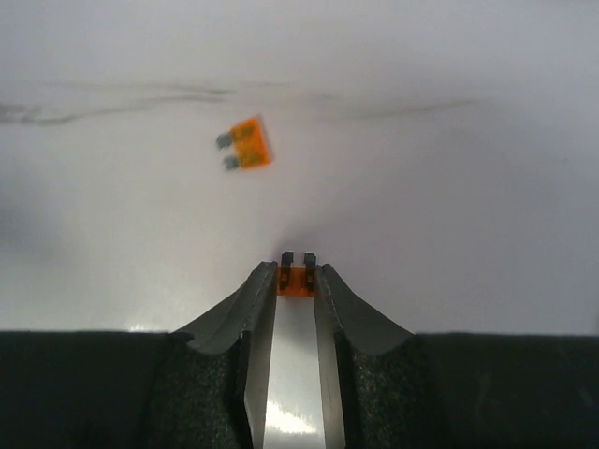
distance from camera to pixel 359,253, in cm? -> about 15.3 cm
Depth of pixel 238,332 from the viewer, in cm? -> about 7.8 cm
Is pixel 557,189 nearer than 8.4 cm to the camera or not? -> no
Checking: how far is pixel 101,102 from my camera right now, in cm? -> about 14.8 cm
